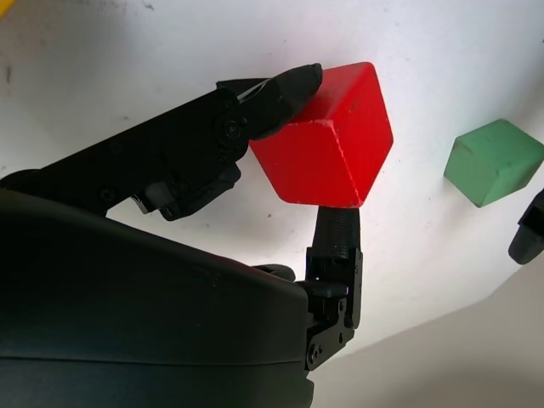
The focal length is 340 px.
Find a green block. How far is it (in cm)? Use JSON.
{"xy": [494, 161], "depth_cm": 25.6}
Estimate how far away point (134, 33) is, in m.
0.13
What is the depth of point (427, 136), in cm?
26.3
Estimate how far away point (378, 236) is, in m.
0.35
